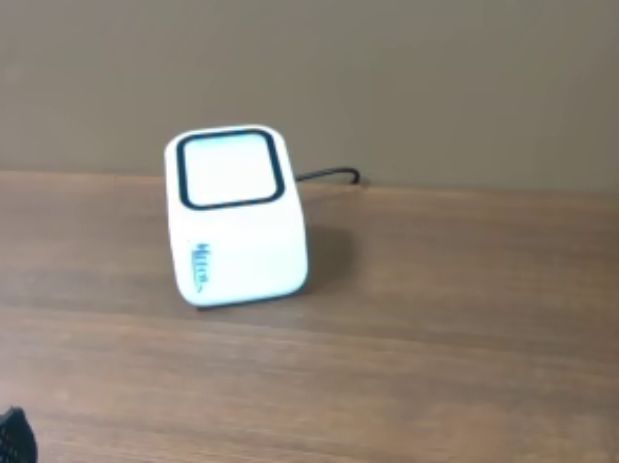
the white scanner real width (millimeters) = 88
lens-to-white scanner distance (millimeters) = 463
